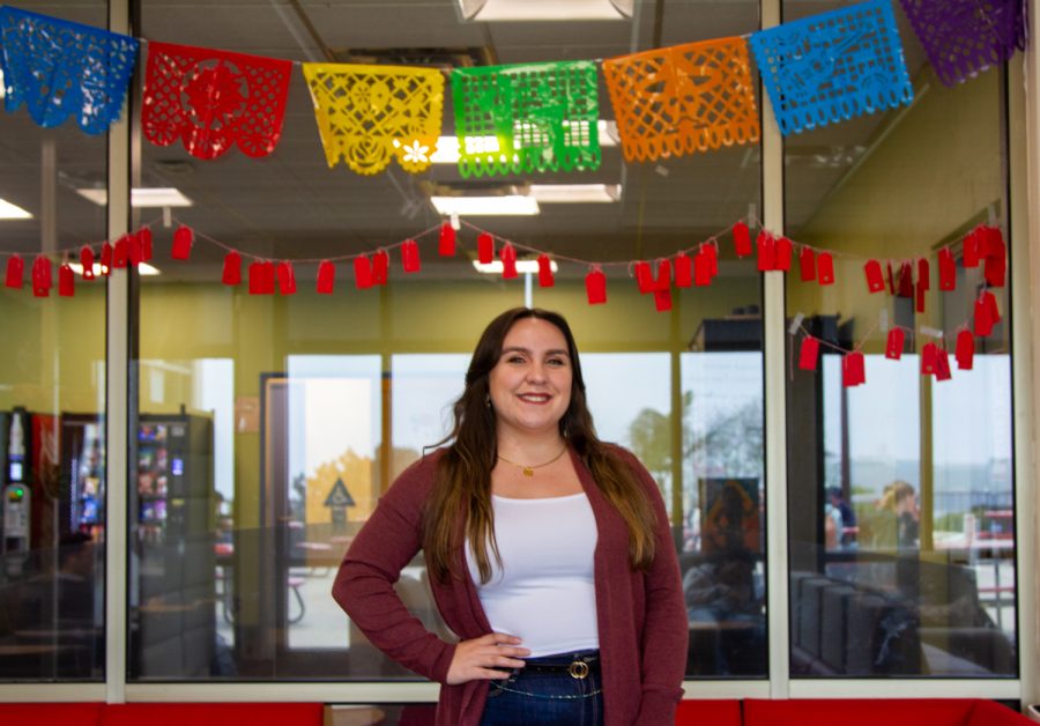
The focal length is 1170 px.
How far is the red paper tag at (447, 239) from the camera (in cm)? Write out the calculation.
Edges: (447, 222), (447, 256)
Real size ≈ 10.6 cm
Apparent size = 256 - 222 = 34 px
Distance = focal length × real size / apparent size = 1170 × 10.6 / 34 = 364.8 cm
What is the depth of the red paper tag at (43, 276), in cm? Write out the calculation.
Edges: (42, 255), (42, 297)
Real size ≈ 12.9 cm
Apparent size = 297 - 255 = 42 px
Distance = focal length × real size / apparent size = 1170 × 12.9 / 42 = 359.4 cm
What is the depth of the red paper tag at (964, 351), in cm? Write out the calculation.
Edges: (967, 328), (962, 370)
Real size ≈ 11.8 cm
Apparent size = √((967 - 962)² + (370 - 328)²) = 42 px
Distance = focal length × real size / apparent size = 1170 × 11.8 / 42 = 328.7 cm
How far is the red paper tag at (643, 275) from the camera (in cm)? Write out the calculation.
Edges: (640, 260), (647, 293)
Real size ≈ 10.4 cm
Apparent size = √((647 - 640)² + (293 - 260)²) = 34 px
Distance = focal length × real size / apparent size = 1170 × 10.4 / 34 = 357.9 cm
